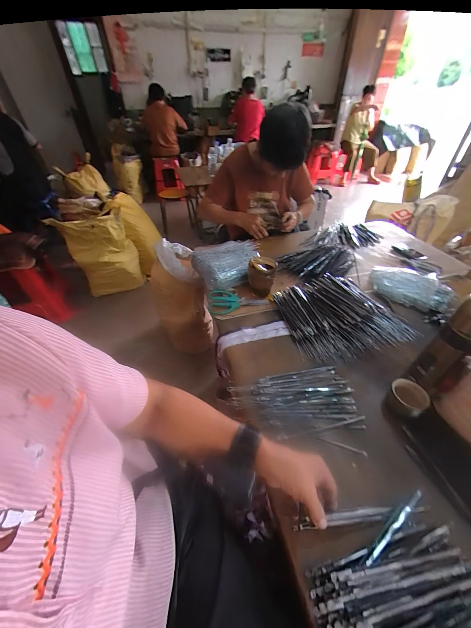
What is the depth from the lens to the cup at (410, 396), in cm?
47.3
